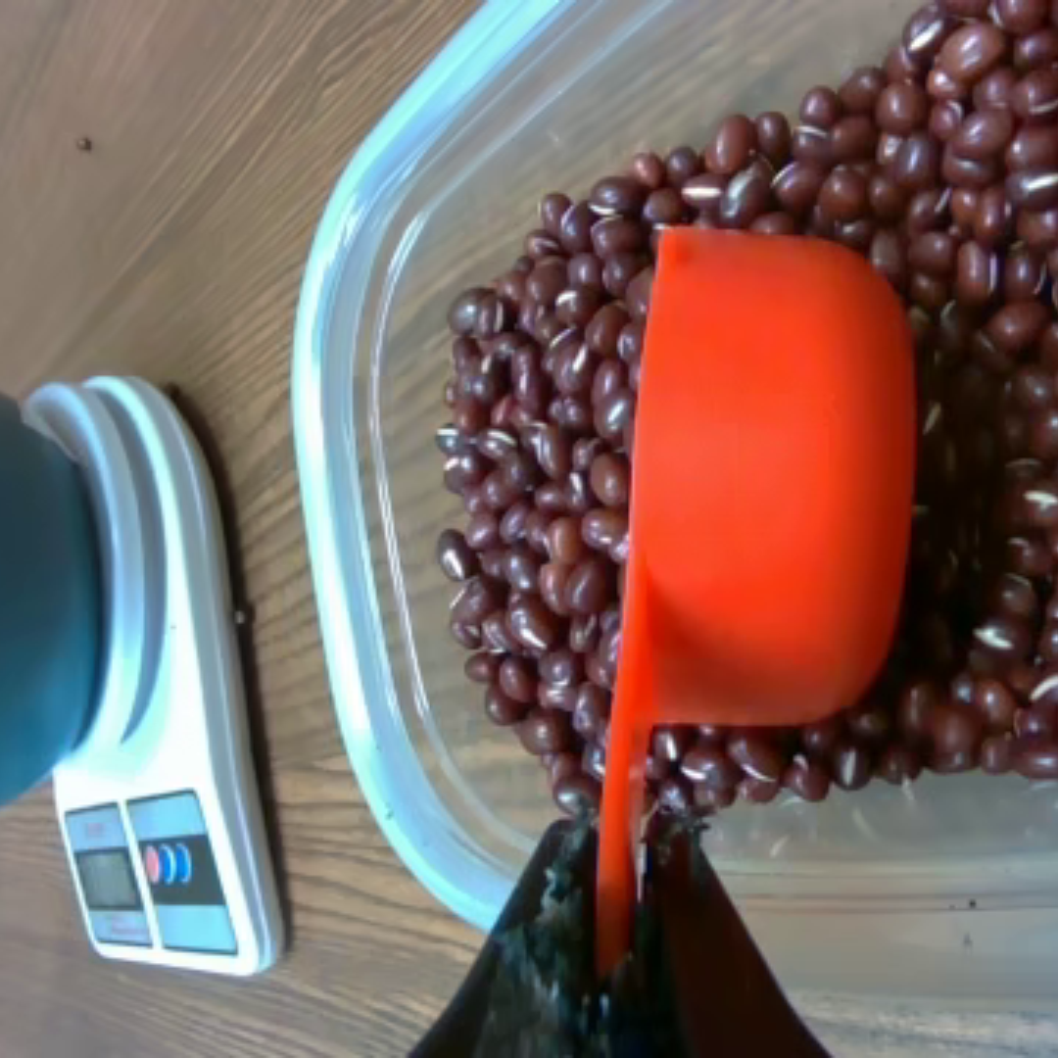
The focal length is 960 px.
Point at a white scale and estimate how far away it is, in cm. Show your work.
Location: (160, 794)
Endpoints: (94, 379), (186, 968)
Span in the image = √((186 - 94)² + (968 - 379)²) = 596 px
Physical span ≈ 21.1 cm
Distance from the camera = focal length × physical span / span in the image = 960 × 21.1 / 596 = 34.0 cm
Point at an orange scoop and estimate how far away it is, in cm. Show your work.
Location: (774, 421)
Endpoints: (628, 599), (895, 622)
Span in the image = √((895 - 628)² + (622 - 599)²) = 268 px
Physical span ≈ 2.8 cm
Distance from the camera = focal length × physical span / span in the image = 960 × 2.8 / 268 = 10.0 cm
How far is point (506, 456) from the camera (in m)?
0.137
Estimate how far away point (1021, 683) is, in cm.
11.3
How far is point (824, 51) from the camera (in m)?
0.170
